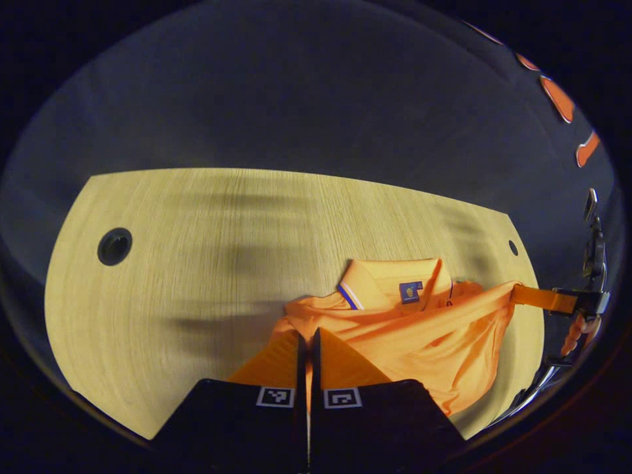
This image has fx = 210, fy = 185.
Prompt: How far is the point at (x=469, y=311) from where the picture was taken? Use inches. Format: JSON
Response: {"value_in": 7.8}

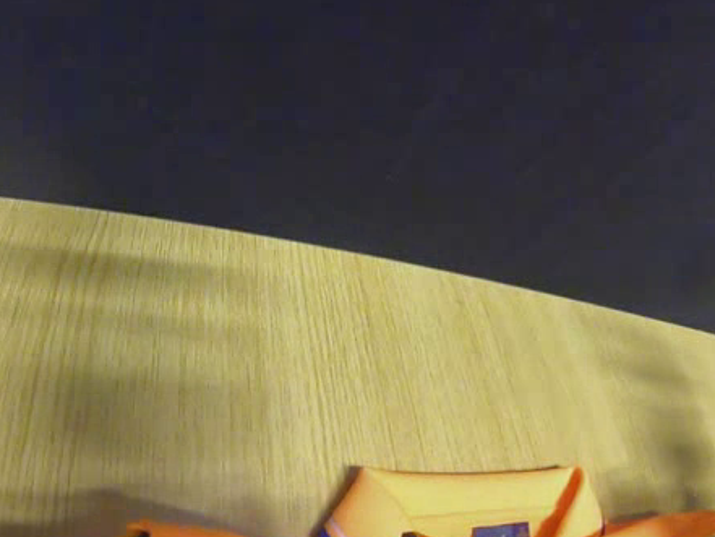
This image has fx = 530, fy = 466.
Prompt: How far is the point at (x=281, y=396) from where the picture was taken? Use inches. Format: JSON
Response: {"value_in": 9.9}

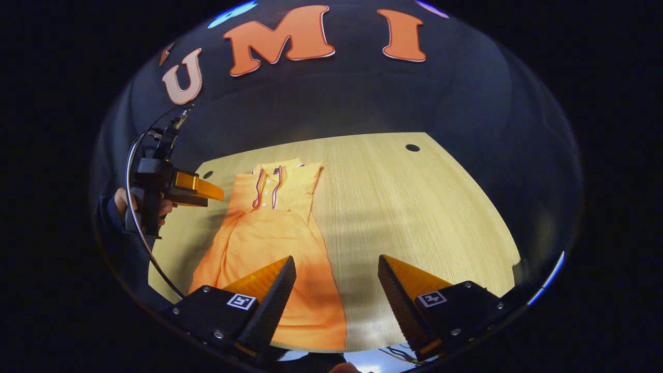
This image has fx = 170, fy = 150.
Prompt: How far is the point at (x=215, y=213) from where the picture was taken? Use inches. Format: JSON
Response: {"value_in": 15.3}

